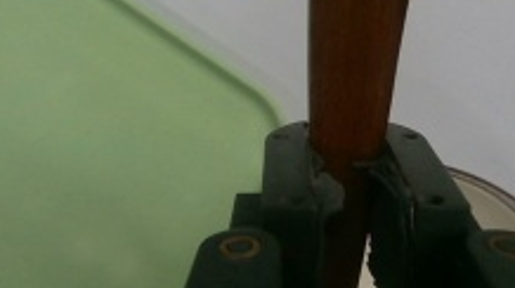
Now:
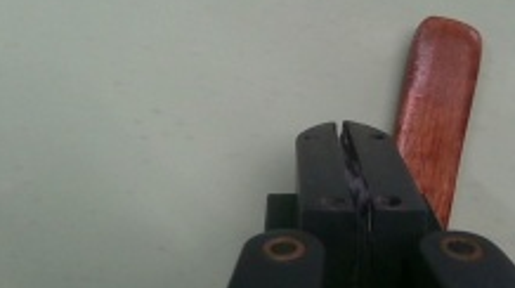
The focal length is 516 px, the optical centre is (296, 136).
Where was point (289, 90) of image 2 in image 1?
[31, 116]
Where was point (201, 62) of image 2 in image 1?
out of view
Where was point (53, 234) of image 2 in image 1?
out of view
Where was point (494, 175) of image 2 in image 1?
[125, 139]
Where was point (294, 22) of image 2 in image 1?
[28, 80]
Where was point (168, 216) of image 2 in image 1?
out of view
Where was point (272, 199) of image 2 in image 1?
on the gripper
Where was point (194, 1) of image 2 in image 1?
out of view
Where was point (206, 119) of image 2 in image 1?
out of view
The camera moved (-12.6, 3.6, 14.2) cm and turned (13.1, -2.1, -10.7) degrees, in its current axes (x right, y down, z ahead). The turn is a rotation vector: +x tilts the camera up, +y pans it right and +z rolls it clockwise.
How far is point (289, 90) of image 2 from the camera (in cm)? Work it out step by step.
Same point in image 1: (31, 116)
Lens distortion: small
With the camera's turn undone = (31, 116) rotated by (-13.1, 2.1, 10.7) degrees = (50, 187)
Shift in x = 50 - 289 = -239 px
Pixels from centre = 50 - 296 = -246 px
Depth = (focal length · move right - pixels from centre · move ahead) / shift = (516 · (-12.6) - (-246) · 14.2) / (-239) = (-6501.6 - (-3493.2)) / (-239) = -3008.4 / (-239) = 12.6 cm
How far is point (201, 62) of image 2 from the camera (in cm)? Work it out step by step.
Same point in image 1: out of view, so can't triangulate
Depth by eye ≈ 12.5 cm
